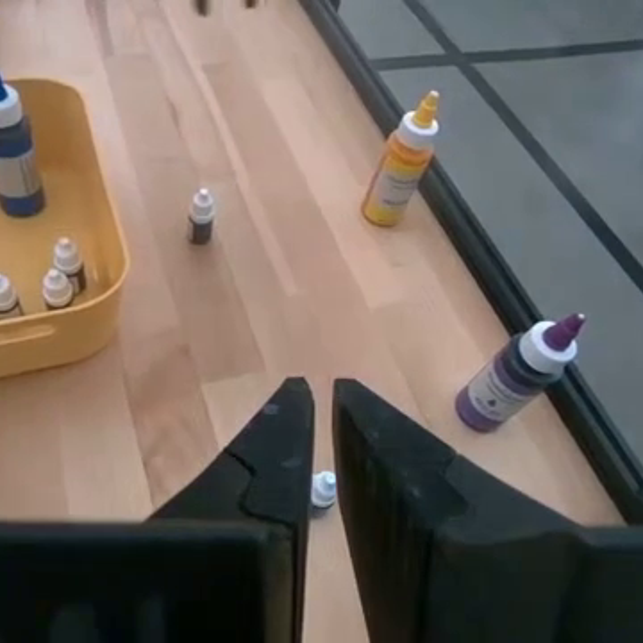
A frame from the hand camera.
(1) What side-to-side motion aligns the claw with the orange squeeze bottle at (402, 165), in m? Count left as positive.
Solution: -0.096
(2) What side-to-side motion aligns the claw with the purple bottle at (515, 377), in m? Use signs: + is left.
Solution: -0.140
(3) What's the forward offset of the orange squeeze bottle at (402, 165) from the fingertips along the tool axis, in m?
Solution: 0.358
(4) Along the line the hand is pointing, how far ahead of the fingertips does the purple bottle at (515, 377) lie, in m?
Solution: 0.215
